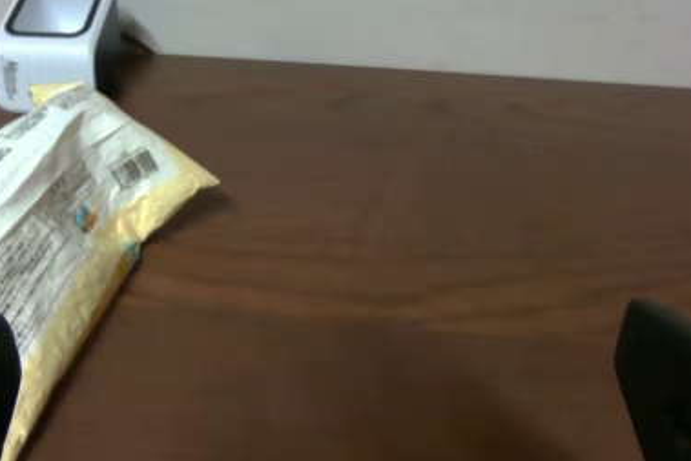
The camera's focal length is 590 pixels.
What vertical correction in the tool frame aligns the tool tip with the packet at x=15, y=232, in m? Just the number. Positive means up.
-0.080
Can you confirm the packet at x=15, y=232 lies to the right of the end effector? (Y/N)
N
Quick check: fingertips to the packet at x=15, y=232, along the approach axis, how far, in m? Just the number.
0.162
